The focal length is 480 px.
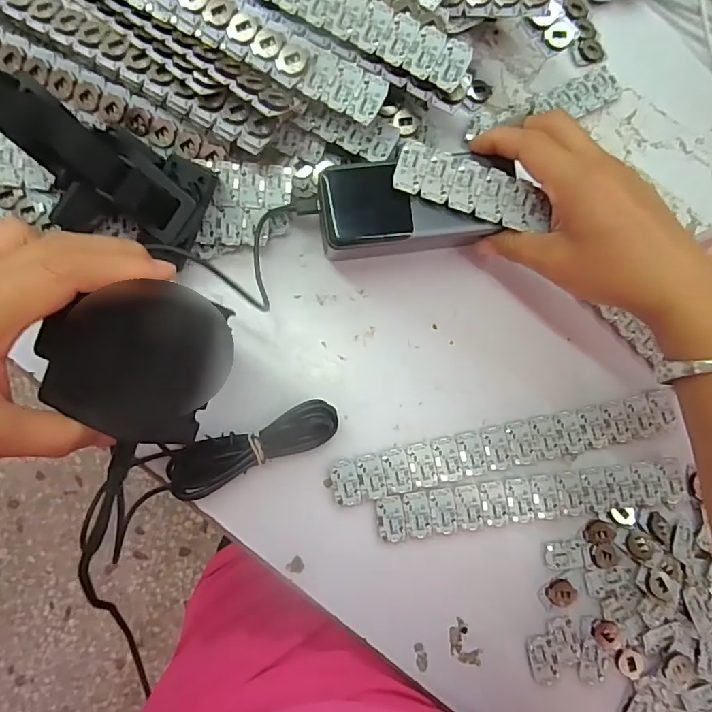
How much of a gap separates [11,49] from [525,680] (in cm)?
54.4

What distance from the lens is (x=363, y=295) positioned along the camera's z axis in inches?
13.94

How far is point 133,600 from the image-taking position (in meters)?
1.023

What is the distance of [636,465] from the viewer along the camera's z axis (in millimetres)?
342

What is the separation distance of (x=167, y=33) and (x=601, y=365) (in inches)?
14.59

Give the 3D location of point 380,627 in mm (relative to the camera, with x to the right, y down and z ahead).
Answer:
(16, 181, 322)

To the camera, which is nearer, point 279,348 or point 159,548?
point 279,348

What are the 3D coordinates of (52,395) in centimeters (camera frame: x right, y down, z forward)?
(-15.5, 2.0, 24.7)

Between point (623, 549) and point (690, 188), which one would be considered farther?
point (690, 188)

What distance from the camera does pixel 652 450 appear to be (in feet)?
1.131

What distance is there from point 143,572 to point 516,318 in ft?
3.289

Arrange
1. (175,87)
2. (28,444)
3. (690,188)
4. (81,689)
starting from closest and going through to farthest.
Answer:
(28,444) → (175,87) → (690,188) → (81,689)

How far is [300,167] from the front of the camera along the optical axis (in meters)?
0.348

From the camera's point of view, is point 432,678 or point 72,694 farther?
point 72,694

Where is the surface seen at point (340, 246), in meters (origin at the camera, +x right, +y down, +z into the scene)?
(-0.010, -0.071, 0.314)

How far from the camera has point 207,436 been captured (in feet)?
1.024

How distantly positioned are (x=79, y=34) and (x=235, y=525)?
0.337 m

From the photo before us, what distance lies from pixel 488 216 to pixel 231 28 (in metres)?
0.197

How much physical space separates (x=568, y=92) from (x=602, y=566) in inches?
14.00

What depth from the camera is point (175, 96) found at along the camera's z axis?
0.310m

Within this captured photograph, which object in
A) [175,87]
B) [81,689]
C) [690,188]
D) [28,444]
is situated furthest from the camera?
[81,689]

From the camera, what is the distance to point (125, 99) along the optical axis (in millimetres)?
328

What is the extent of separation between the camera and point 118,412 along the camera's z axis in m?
0.246
